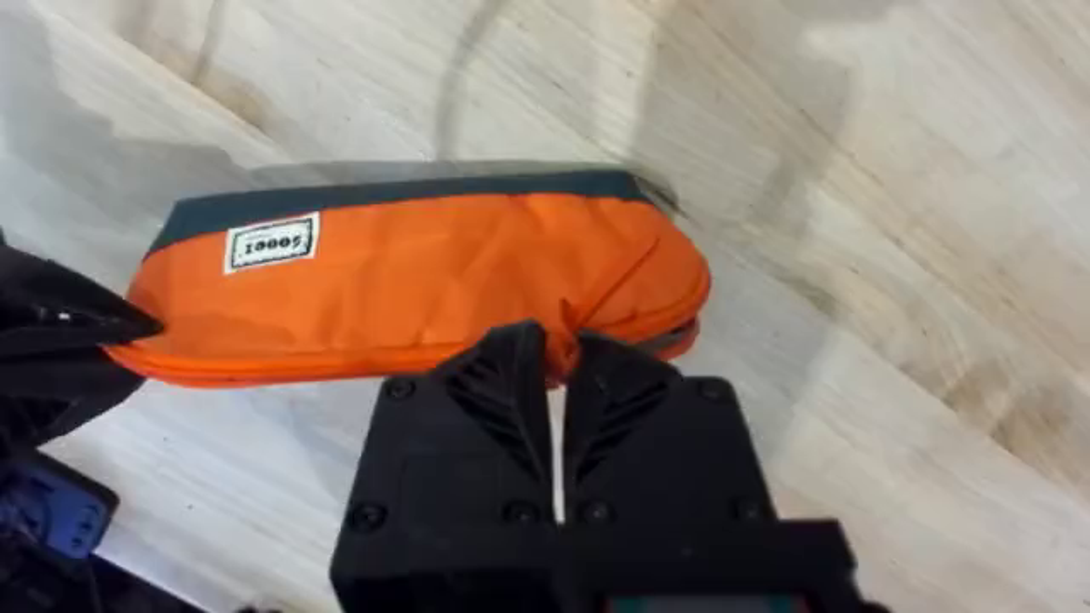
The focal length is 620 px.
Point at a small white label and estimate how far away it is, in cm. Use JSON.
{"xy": [266, 244], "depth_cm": 24.6}
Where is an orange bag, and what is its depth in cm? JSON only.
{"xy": [309, 283], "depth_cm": 23.3}
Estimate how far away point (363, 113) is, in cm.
29.1
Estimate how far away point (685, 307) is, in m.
0.23
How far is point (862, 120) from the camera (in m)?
0.27
